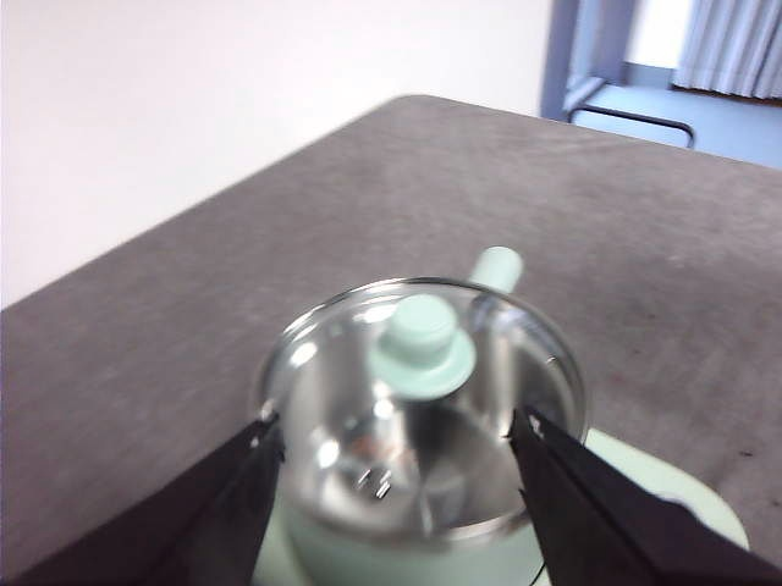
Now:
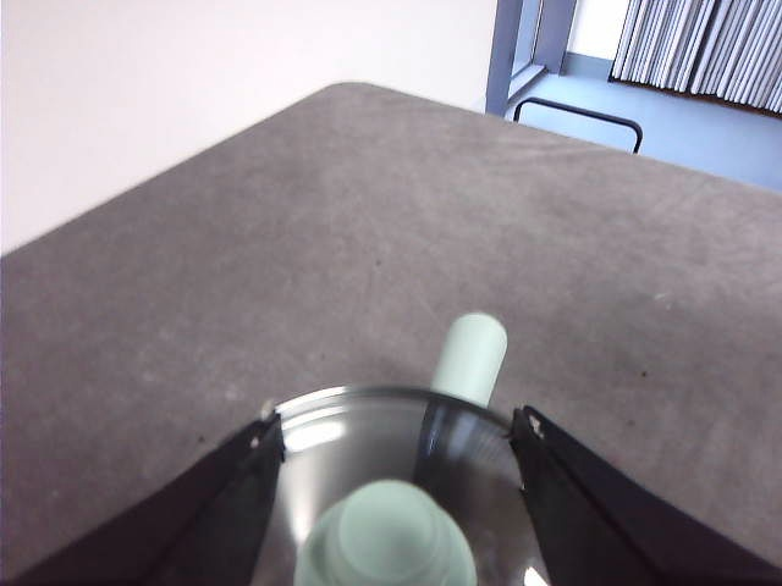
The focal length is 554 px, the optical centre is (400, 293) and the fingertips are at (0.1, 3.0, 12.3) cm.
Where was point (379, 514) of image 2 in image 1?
[421, 307]
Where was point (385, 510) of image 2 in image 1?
[425, 306]
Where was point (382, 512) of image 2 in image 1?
[423, 306]
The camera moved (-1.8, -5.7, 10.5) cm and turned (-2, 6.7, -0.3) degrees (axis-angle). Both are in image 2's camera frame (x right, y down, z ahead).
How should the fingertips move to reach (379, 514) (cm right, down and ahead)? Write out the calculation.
Same point in image 1: (421, 307)
Lens distortion: small
Without the rotation = (421, 307) rotated by (2, -6.7, 0.3) degrees = (356, 288)
Shift in y = 288 - 514 = -226 px
Pixels from centre = 288 - 293 = -5 px
Depth = (focal length * move down - pixels from centre * move ahead) / shift = (554 * (-5.7) - (-5) * 10.5) / (-226) = (-3157.8 - (-52.5)) / (-226) = -3105.3 / (-226) = 13.7 cm
Right of the camera = (x - centre x) * depth / focal length = (379 - 400) * 13.7 / 554 = -0.5 cm
Down from the camera = (y - centre y) * depth / focal length = (514 - 293) * 13.7 / 554 = 5.5 cm
Offset = (right, down, depth) - fingertips = (-0.5, 5.5, 13.7) - (0.1, 3.0, 12.3) = (-0.6, 2.5, 1.4) cm
Is that point where the fingertips would close? no
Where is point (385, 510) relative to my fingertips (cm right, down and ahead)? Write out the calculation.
Same point in image 1: (425, 306)
Lens distortion: small
Without the rotation = (425, 306) rotated by (2, -6.7, 0.3) degrees = (360, 287)
Shift in y = 287 - 510 = -223 px
Pixels from centre = 287 - 293 = -6 px
Depth = (focal length * move down - pixels from centre * move ahead) / shift = (554 * (-5.7) - (-6) * 10.5) / (-223) = (-3157.8 - (-63)) / (-223) = -3094.8 / (-223) = 13.9 cm
Right of the camera = (x - centre x) * depth / focal length = (385 - 400) * 13.9 / 554 = -0.4 cm
Down from the camera = (y - centre y) * depth / focal length = (510 - 293) * 13.9 / 554 = 5.4 cm
Offset = (right, down, depth) - fingertips = (-0.4, 5.4, 13.9) - (0.1, 3.0, 12.3) = (-0.5, 2.4, 1.6) cm
Is that point where the fingertips would close? no
